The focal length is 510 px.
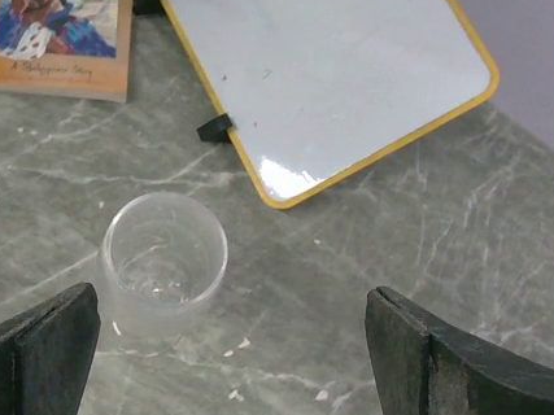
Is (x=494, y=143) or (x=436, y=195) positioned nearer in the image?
(x=436, y=195)

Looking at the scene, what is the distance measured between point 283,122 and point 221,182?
0.250ft

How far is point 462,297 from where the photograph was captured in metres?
0.493

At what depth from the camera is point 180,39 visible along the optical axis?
0.469m

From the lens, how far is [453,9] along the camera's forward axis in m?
0.417

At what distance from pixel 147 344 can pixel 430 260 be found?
0.276 metres

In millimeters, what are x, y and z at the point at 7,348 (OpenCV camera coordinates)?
(-49, 26, 89)

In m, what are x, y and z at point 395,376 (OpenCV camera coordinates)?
(0.028, 0.041, 0.123)

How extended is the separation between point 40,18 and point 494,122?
0.481 metres

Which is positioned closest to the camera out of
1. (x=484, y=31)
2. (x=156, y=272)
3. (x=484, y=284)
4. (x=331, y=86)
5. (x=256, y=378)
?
(x=156, y=272)

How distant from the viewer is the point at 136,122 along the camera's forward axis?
453 millimetres

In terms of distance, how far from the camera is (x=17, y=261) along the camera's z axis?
1.248ft

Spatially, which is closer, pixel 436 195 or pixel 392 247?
pixel 392 247

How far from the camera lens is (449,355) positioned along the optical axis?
93 millimetres

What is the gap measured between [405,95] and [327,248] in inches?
5.79

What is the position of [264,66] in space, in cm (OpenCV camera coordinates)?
(-1.2, -12.2, 45.0)

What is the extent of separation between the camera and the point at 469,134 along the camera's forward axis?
0.570 metres

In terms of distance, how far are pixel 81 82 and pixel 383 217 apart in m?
0.302

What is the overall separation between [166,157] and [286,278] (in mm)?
149

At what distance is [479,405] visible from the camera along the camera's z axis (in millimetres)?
82

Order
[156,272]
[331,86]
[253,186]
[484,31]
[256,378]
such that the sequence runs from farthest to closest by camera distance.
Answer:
[484,31] > [253,186] > [331,86] > [256,378] > [156,272]

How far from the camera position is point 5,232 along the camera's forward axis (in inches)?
15.17

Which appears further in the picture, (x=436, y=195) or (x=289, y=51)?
(x=436, y=195)
